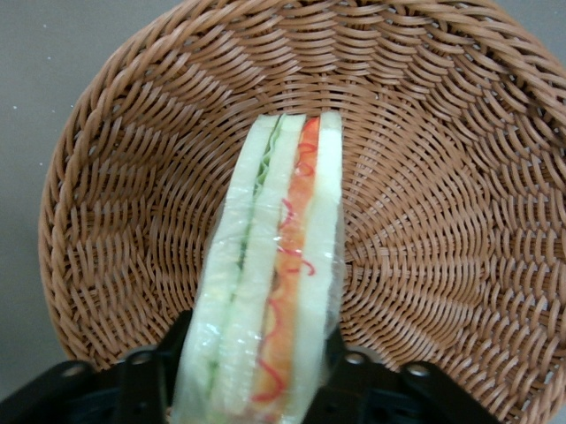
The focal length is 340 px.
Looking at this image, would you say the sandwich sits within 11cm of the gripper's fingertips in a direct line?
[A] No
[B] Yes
[B]
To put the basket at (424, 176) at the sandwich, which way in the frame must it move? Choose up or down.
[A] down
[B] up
[A]
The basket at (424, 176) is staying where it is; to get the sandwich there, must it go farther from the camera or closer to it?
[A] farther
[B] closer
[A]
